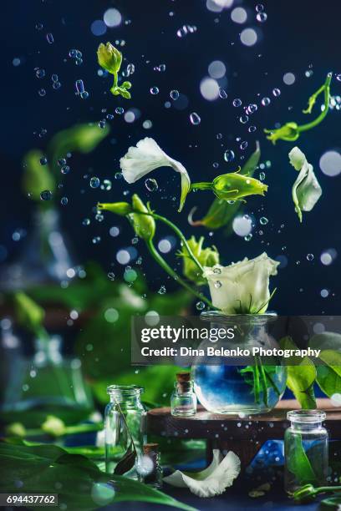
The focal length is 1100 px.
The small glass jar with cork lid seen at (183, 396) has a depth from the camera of 861 mm.
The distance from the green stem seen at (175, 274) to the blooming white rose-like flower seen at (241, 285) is 66 mm.
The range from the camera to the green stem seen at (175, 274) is 871 mm.
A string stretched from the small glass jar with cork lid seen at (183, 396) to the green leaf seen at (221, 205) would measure 172 mm.
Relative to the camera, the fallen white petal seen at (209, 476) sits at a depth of 833 mm.
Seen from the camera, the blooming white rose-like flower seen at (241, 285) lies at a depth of 829 mm.
